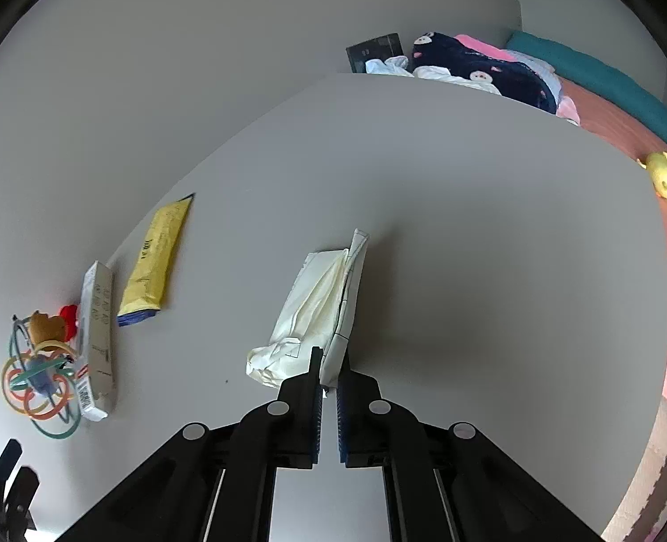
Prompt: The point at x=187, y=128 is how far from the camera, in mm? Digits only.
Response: 268

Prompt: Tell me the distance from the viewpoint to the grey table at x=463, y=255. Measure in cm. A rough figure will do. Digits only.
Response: 14

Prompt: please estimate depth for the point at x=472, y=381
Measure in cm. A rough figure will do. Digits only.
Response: 11

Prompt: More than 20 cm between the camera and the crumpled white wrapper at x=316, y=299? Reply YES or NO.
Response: NO

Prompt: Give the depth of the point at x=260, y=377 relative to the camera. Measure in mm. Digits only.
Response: 117

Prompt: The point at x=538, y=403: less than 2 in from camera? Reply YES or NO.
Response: NO

